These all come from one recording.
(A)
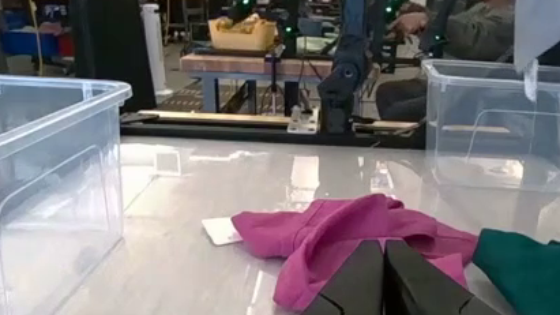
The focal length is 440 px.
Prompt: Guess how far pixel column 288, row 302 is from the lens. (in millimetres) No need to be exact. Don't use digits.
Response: three hundred forty-one millimetres

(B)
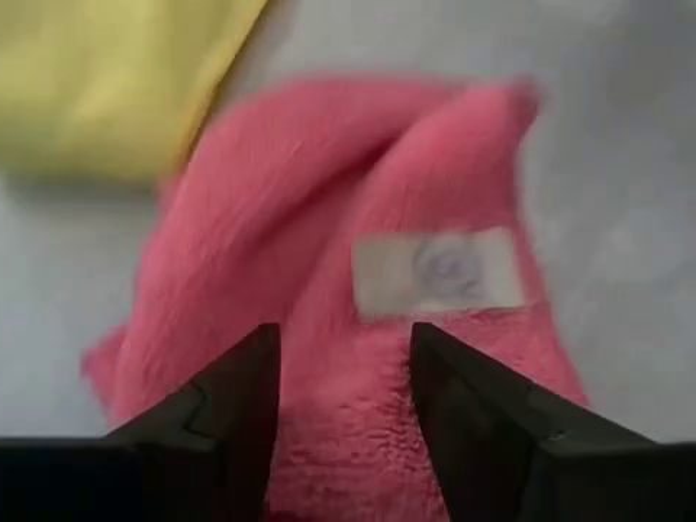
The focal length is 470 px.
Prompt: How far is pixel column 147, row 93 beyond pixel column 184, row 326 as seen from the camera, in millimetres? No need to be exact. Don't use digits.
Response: thirty-four millimetres

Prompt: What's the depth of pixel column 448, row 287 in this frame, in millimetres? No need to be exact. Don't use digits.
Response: one hundred twenty-three millimetres

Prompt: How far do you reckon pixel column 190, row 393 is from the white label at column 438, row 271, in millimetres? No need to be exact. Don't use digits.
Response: seventy-five millimetres

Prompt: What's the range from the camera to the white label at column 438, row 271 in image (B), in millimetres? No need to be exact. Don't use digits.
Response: one hundred twenty-four millimetres

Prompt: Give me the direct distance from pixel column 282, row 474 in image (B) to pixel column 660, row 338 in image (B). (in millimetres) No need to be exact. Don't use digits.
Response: one hundred twenty-eight millimetres

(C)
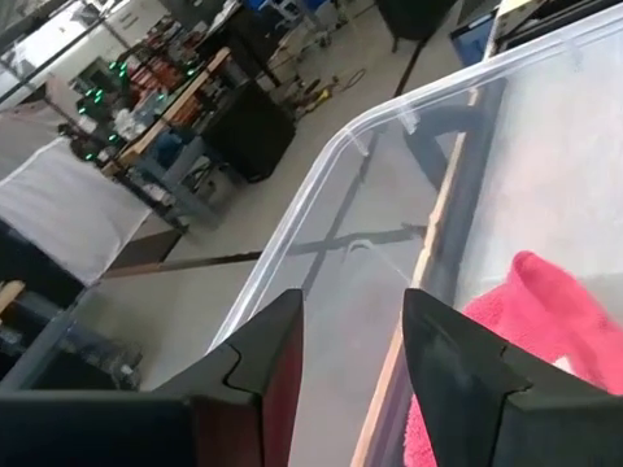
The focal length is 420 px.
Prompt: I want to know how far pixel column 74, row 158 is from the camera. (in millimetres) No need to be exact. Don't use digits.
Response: three thousand eight hundred twenty-three millimetres

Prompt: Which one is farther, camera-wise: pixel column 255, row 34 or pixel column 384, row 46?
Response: pixel column 255, row 34

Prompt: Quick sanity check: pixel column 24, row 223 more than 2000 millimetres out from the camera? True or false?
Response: true

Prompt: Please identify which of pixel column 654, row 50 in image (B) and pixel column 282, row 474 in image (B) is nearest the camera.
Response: pixel column 282, row 474 in image (B)

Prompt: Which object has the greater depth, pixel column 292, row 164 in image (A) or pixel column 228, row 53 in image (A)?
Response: pixel column 228, row 53 in image (A)

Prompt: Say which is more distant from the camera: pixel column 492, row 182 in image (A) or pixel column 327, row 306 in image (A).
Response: pixel column 492, row 182 in image (A)

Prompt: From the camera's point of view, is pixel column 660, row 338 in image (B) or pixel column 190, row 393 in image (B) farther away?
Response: pixel column 660, row 338 in image (B)

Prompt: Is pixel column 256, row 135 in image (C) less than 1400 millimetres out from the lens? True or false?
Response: false

